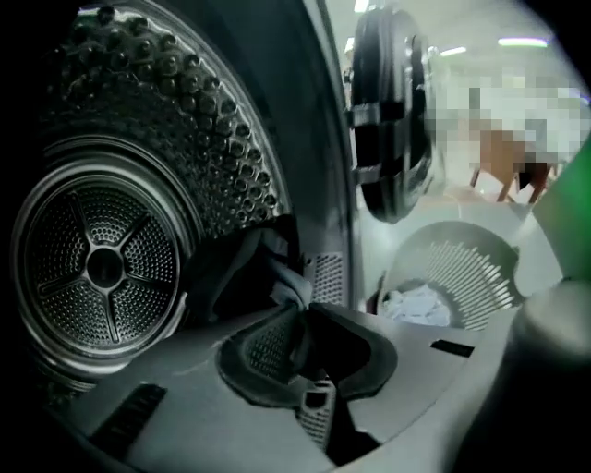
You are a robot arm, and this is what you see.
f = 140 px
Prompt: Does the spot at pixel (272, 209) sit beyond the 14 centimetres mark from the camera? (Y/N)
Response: Y

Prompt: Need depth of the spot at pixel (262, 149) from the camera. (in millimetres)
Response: 214 millimetres

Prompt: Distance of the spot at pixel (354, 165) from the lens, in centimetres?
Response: 14.8 centimetres

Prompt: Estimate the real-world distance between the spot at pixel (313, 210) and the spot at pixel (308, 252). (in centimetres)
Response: 6.2 centimetres

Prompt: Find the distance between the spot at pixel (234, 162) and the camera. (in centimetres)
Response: 24.6 centimetres

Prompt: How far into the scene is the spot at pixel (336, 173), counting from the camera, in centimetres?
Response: 13.6 centimetres

